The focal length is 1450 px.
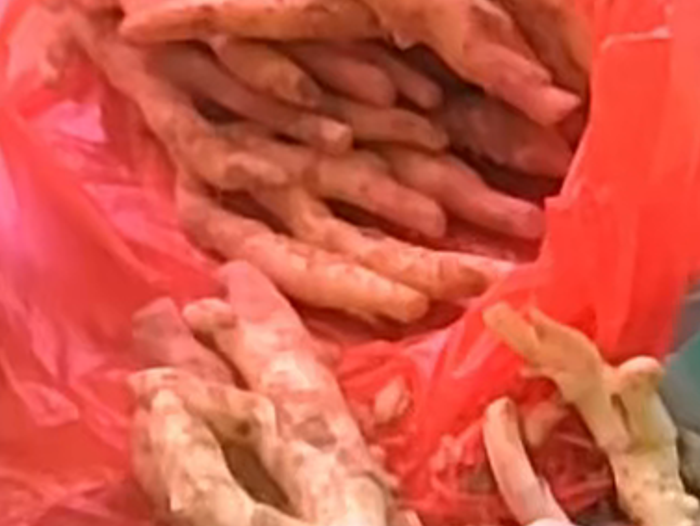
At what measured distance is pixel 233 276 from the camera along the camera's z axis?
0.518m

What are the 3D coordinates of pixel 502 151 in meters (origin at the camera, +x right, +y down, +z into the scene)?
(0.057, -0.042, 0.543)

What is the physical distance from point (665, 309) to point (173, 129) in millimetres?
202

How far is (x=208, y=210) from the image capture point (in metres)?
0.552

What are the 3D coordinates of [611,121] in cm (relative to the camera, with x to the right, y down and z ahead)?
(8.0, -4.3, 44.2)

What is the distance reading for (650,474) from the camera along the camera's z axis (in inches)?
17.36

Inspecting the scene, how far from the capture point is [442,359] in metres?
0.477

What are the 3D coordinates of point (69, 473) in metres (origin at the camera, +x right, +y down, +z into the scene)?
(-0.089, 0.068, 0.482)

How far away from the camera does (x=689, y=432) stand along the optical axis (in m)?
0.459

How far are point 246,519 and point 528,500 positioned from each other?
9.1 centimetres

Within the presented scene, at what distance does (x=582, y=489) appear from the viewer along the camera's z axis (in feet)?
1.496

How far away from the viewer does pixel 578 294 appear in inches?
18.19

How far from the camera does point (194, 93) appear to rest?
0.568 metres

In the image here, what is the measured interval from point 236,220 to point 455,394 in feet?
0.391

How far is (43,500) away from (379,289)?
0.131 m

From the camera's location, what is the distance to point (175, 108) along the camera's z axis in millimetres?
556

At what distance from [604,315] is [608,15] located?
94 mm
